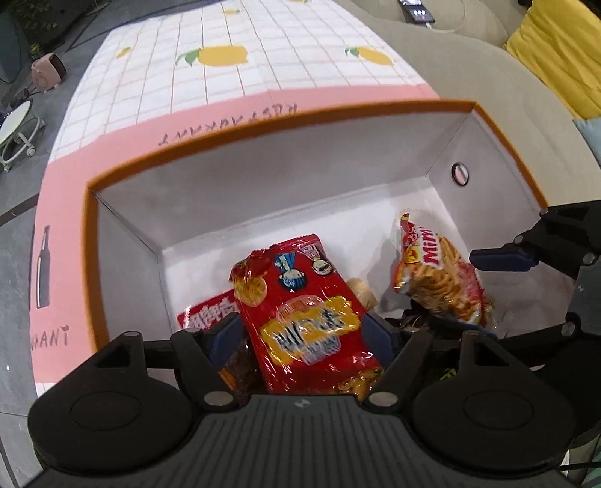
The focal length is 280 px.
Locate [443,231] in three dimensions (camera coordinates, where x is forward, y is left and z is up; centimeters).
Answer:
(25.8, -14.3, 1.9)

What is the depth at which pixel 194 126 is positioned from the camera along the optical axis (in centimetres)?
28.8

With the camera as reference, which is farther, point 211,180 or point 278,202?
point 278,202

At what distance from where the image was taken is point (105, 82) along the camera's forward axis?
1.077 ft

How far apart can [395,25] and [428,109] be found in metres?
0.533

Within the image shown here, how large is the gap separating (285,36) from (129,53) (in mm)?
305

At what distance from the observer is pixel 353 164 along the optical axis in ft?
0.711

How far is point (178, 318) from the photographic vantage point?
19.9cm

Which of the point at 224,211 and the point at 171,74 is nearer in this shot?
the point at 224,211

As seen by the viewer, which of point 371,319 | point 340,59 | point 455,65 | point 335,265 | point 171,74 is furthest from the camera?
point 455,65

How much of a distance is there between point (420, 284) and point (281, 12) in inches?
23.56

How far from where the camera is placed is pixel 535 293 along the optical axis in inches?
6.84

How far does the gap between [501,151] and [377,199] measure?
0.129 meters

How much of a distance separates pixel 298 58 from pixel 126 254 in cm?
36.8

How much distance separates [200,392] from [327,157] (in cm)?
17.6

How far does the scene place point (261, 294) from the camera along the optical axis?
0.178 m

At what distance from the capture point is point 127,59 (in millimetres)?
355

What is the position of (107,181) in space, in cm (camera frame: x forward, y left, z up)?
(13.1, 11.3, 4.1)

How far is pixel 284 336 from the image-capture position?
0.538ft

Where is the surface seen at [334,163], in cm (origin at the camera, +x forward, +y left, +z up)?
(20.6, -2.5, 6.7)

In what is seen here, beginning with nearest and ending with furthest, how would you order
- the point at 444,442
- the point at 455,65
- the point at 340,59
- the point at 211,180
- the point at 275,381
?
the point at 444,442 → the point at 275,381 → the point at 211,180 → the point at 340,59 → the point at 455,65

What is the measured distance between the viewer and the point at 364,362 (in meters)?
0.156

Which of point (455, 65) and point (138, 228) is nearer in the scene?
point (138, 228)
